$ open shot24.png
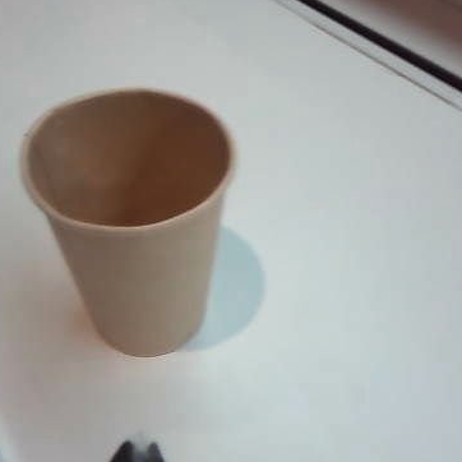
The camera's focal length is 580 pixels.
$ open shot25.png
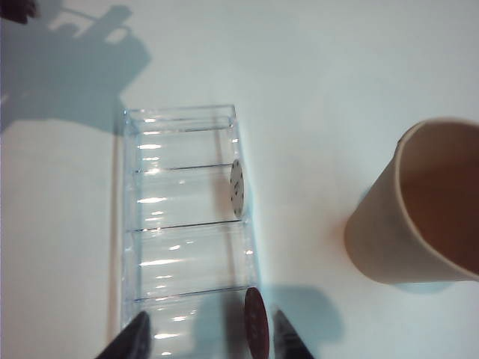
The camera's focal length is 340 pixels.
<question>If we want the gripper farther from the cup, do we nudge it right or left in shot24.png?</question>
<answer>right</answer>
